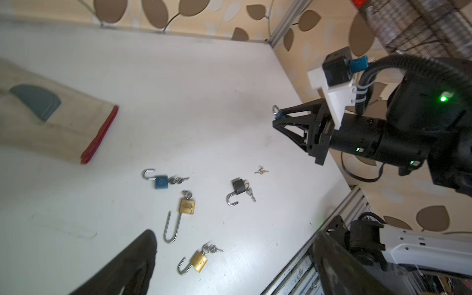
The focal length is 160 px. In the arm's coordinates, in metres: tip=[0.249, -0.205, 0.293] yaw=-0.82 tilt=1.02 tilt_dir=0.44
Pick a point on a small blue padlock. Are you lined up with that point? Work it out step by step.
Small blue padlock: at (163, 180)
Going straight down, the gripper lands at: (166, 241)
Gap right in the picture ≈ -0.027 m
Gap up in the picture ≈ 0.104 m
Picture right, in the arm's axes = (cos(yaw), sin(yaw)) = (cos(-0.82), sin(-0.82)) = (0.682, -0.731)
Picture up, in the arm's axes = (-sin(yaw), cos(yaw)) = (0.731, 0.682)
Move = gap right * picture right + gap up * picture up = -0.027 * (0.682, -0.731) + 0.104 * (0.731, 0.682) = (0.058, 0.091) m
New position = tip + move = (0.249, -0.205) + (0.058, 0.091) = (0.307, -0.114) m
Length of the move = sqrt(0.058^2 + 0.091^2) = 0.108 m
Lined up (within 0.02 m)? 0.108 >= 0.02, so no
